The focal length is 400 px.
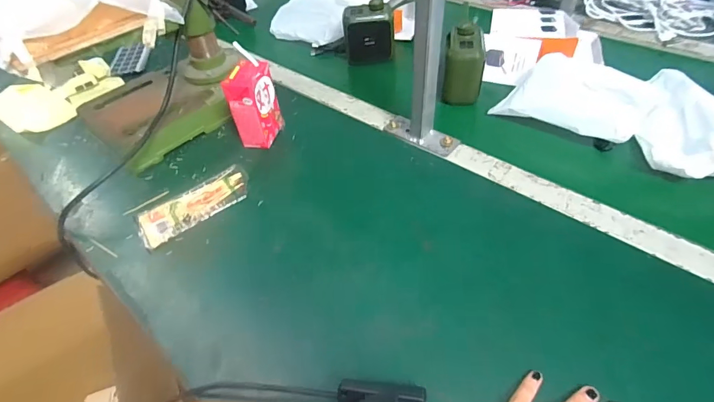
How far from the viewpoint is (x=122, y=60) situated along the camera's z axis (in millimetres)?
811

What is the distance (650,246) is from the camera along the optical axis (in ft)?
1.379

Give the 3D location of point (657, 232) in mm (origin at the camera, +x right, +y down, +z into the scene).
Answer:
(325, 34, 428)

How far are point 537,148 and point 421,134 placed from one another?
8.17 inches

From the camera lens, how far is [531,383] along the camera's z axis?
33.0 cm

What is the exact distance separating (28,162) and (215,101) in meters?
0.296

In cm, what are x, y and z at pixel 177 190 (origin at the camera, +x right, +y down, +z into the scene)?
(-24.7, -1.5, 54.6)

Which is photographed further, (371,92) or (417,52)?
(371,92)

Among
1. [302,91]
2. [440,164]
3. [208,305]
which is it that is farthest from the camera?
[302,91]

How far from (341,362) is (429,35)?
1.195 ft

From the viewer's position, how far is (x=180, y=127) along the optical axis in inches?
23.71

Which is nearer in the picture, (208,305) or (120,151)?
(208,305)

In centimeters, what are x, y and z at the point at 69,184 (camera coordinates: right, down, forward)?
(-42.5, -2.4, 58.6)

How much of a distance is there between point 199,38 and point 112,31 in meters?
0.167

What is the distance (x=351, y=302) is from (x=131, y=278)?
253 millimetres

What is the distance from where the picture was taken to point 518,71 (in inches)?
25.21

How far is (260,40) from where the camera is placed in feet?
3.250

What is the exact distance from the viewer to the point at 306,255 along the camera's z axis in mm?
475

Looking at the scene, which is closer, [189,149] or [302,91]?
[189,149]

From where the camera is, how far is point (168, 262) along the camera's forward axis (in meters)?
0.460

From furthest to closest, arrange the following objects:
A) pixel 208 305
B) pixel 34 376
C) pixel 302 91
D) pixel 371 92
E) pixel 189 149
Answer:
1. pixel 34 376
2. pixel 371 92
3. pixel 302 91
4. pixel 189 149
5. pixel 208 305

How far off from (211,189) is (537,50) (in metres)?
0.533

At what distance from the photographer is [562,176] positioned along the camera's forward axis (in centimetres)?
61.2
